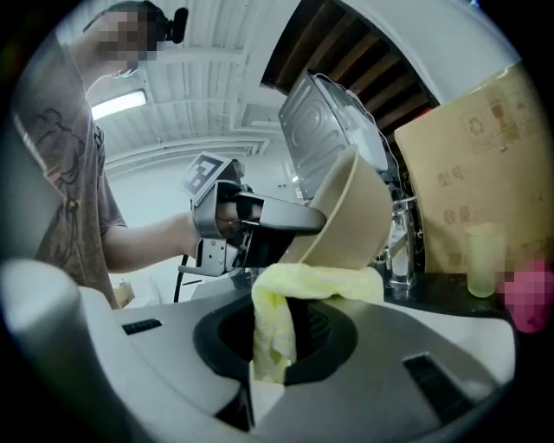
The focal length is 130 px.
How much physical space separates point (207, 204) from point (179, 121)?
7.997 ft

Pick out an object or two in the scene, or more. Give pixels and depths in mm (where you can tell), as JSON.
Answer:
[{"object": "cloth", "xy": [279, 316], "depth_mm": 75}, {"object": "bowl", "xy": [351, 217]}]

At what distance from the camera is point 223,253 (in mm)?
134

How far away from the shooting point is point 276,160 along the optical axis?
8.553ft

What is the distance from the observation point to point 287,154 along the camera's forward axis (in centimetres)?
272.3

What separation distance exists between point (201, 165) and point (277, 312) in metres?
0.175

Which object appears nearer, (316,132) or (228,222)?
(228,222)

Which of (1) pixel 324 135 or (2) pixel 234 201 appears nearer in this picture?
(2) pixel 234 201

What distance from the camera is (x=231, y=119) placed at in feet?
4.890

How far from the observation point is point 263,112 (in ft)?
5.379

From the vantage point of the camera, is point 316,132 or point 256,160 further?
point 256,160

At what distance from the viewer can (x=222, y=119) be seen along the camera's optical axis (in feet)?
5.677

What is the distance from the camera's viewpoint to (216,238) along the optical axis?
132mm

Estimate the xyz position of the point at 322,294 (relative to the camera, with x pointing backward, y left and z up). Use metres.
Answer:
(-0.078, -0.030, -0.051)

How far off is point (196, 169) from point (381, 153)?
850 millimetres

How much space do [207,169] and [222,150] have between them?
2.489 m

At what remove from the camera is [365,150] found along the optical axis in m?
0.503

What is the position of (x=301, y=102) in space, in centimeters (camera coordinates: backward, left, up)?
(-70.0, -16.2, 78.6)
